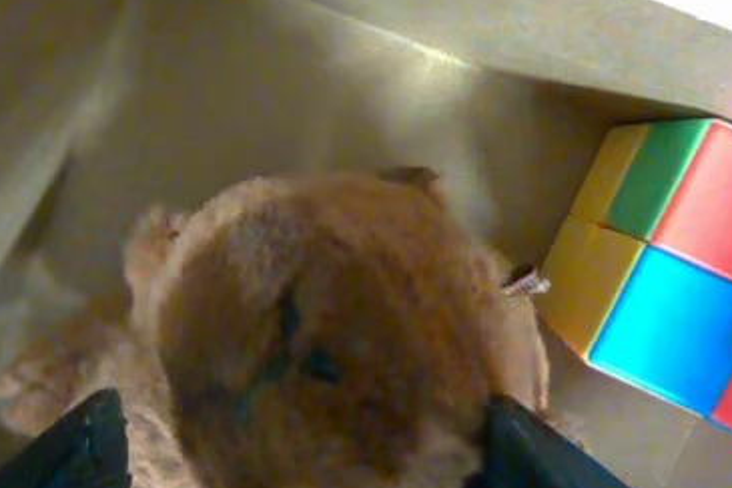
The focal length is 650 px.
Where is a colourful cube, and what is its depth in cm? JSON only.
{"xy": [682, 322], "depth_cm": 11.7}
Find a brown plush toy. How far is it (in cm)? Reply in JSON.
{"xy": [317, 348], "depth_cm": 9.4}
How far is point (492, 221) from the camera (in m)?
0.171
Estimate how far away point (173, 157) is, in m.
0.180
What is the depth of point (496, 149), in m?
0.170
